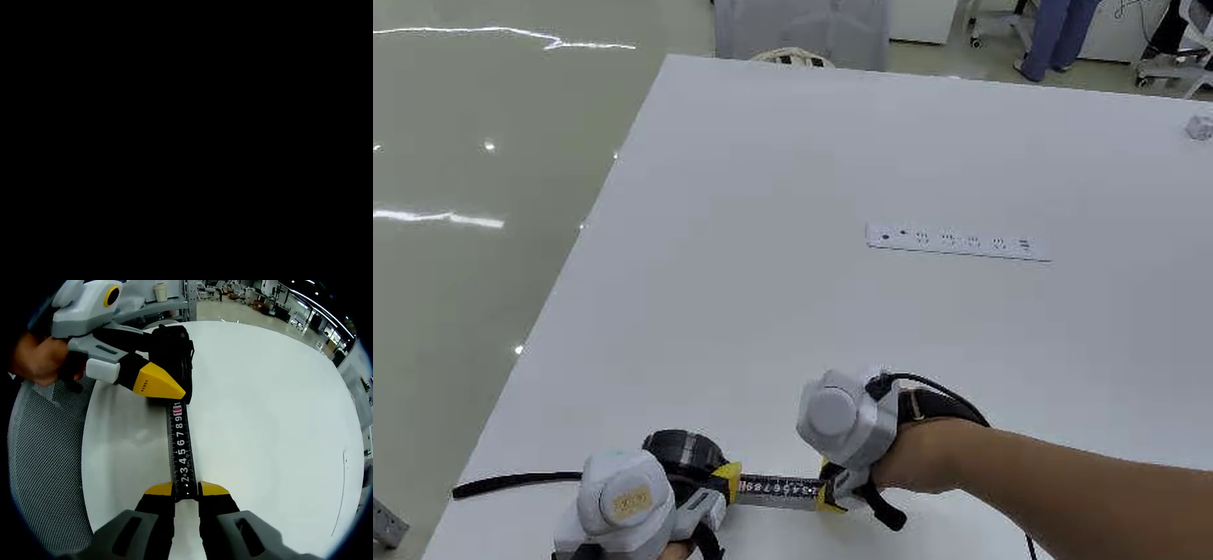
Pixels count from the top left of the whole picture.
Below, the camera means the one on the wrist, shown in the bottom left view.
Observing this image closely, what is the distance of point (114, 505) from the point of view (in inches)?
4.63

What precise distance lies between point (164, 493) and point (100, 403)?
0.186 m

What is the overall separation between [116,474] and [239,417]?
180 mm

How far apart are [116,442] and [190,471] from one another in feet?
0.360

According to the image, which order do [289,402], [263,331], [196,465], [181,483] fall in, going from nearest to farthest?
[181,483]
[196,465]
[289,402]
[263,331]

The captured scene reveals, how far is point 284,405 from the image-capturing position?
0.159 meters

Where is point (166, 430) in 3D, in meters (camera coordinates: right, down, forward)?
(-0.027, 0.008, 0.152)

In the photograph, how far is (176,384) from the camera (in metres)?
0.112

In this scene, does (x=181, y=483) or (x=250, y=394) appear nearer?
(x=181, y=483)

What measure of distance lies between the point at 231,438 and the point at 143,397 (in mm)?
135

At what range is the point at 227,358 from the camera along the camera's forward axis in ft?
0.642

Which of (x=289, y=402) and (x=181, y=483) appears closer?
(x=181, y=483)

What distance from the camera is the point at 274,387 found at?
0.563 ft

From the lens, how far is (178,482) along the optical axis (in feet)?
0.362

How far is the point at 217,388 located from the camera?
17.2 cm

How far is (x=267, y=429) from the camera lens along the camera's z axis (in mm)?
147

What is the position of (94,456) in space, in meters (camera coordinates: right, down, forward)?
(-0.141, 0.049, 0.142)

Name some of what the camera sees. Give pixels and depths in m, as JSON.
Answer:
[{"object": "case", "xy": [173, 350], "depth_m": 0.105}, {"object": "blade", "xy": [181, 438], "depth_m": 0.126}]
